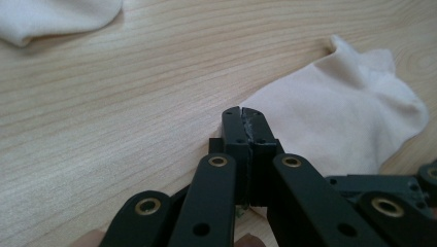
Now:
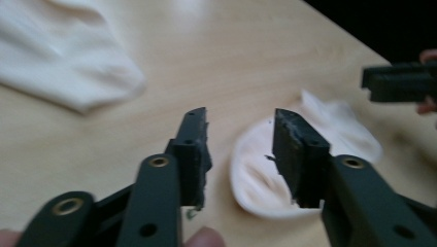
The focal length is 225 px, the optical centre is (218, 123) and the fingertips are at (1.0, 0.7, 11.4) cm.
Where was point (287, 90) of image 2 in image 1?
[320, 32]
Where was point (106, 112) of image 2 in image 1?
[59, 45]
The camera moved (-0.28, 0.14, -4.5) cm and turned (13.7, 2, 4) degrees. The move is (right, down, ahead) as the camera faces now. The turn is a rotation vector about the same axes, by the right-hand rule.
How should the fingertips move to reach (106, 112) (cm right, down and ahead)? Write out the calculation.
Same point in image 1: (59, 45)
Lens distortion: small
With the camera's turn undone = (59, 45) rotated by (-13.7, -2, -4) degrees = (52, 111)
Shift in x = 52 - 106 = -54 px
Pixels from centre = 52 - 218 = -166 px
Depth = (focal length · move right - pixels from centre · move ahead) / shift = (225 · (-0.28) - (-166) · (-4.5)) / (-54) = (-63 - 747) / (-54) = -810 / (-54) = 15.0 cm
Right of the camera = (x - centre x) · depth / focal length = (106 - 218) · 15.0 / 225 = -7.5 cm
Down from the camera = (y - centre y) · depth / focal length = (112 - 123) · 15.0 / 225 = -0.7 cm
From the fingertips = (right, down, depth) - fingertips = (-7.5, -0.7, 15.0) - (1.0, 0.7, 11.4) = (-8.5, -1.4, 3.6) cm
If I closed now, would that point be between the fingertips? no
